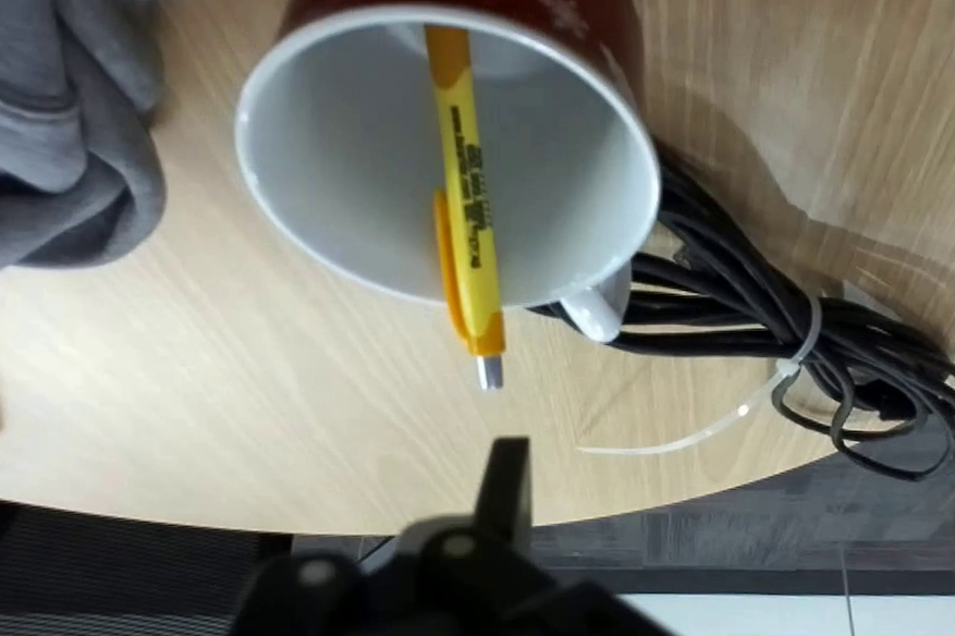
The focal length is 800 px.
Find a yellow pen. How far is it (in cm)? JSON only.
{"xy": [468, 191], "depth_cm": 20.0}
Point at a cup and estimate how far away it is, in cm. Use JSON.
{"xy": [353, 168], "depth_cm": 20.1}
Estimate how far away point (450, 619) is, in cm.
11.0
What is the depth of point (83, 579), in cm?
107.9
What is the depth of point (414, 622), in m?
0.112
